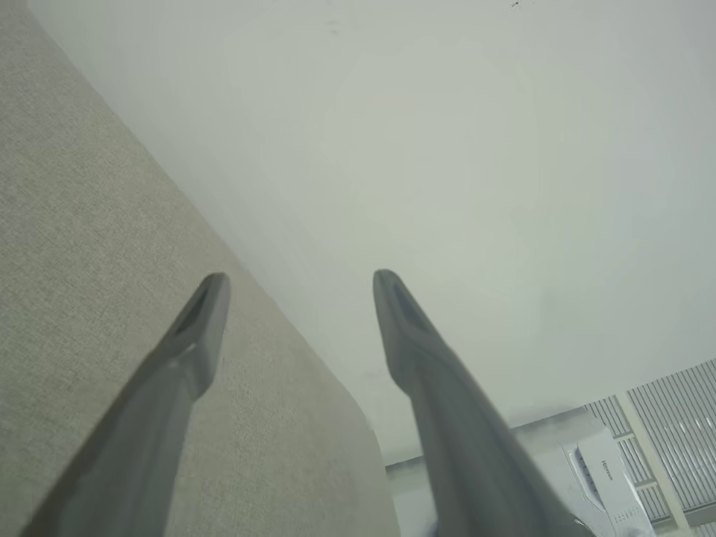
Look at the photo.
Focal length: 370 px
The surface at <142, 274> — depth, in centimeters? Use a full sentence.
The range from the camera to the surface at <142, 274> is 26.5 cm.
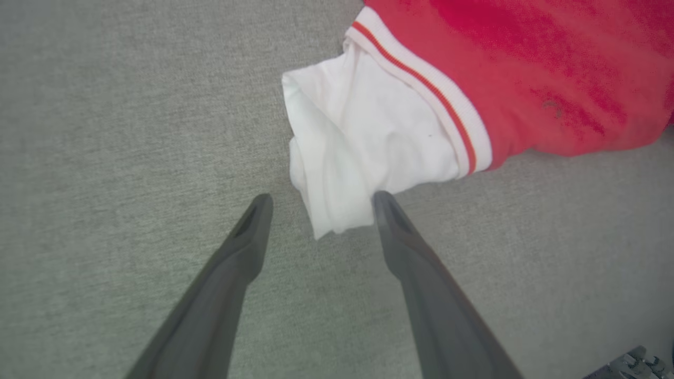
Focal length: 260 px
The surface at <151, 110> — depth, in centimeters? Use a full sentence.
The range from the camera to the surface at <151, 110> is 12.7 cm.
